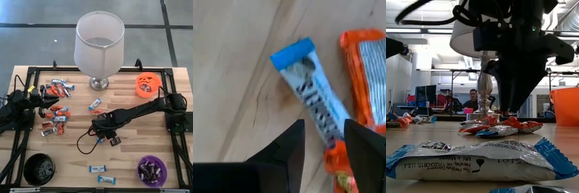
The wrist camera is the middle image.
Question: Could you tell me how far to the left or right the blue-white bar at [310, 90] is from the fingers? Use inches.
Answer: 0.4 in left

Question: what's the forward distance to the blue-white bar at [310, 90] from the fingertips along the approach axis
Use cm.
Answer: 2.8 cm

